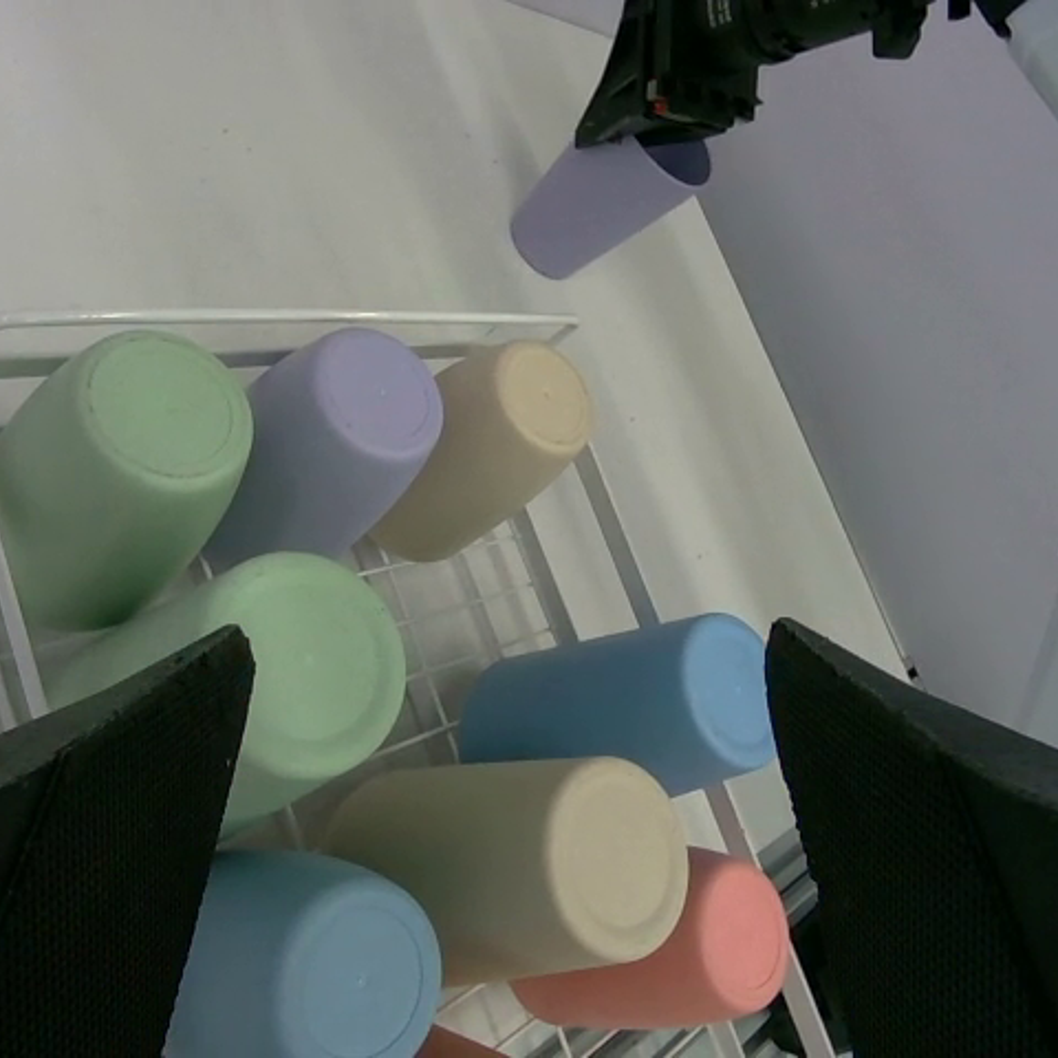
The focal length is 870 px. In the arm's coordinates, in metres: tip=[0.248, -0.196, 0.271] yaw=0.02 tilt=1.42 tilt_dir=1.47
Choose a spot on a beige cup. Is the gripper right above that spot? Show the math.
Beige cup: pixel (545, 865)
Going straight down, the gripper lands at: (290, 748)
Gap right in the image ≈ 0.083 m
Gap up in the image ≈ -0.021 m
Image right, in the arm's axes = (cos(yaw), sin(yaw)) = (cos(0.02), sin(0.02)) = (1.000, 0.020)
Image up, in the arm's axes = (-sin(yaw), cos(yaw)) = (-0.020, 1.000)
Move = gap right × image right + gap up × image up = 0.083 × (1.000, 0.020) + (-0.021) × (-0.020, 1.000) = (0.083, -0.019) m
New position = tip + move = (0.248, -0.196) + (0.083, -0.019) = (0.331, -0.215) m
Distance to move = √(0.083² + (-0.019)²) = 0.085 m
Lined up (within 0.02 m)? 0.085 ≥ 0.02, so no
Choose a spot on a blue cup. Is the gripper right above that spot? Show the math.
Blue cup: pixel (671, 695)
Going straight down, the gripper lands at: (290, 748)
Gap right in the image ≈ 0.144 m
Gap up in the image ≈ 0.042 m
Image right, in the arm's axes = (cos(yaw), sin(yaw)) = (cos(0.02), sin(0.02)) = (1.000, 0.020)
Image up, in the arm's axes = (-sin(yaw), cos(yaw)) = (-0.020, 1.000)
Move = gap right × image right + gap up × image up = 0.144 × (1.000, 0.020) + 0.042 × (-0.020, 1.000) = (0.143, 0.045) m
New position = tip + move = (0.248, -0.196) + (0.143, 0.045) = (0.391, -0.151) m
Distance to move = √(0.143² + 0.045²) = 0.150 m
Lined up (within 0.02 m)? 0.150 ≥ 0.02, so no
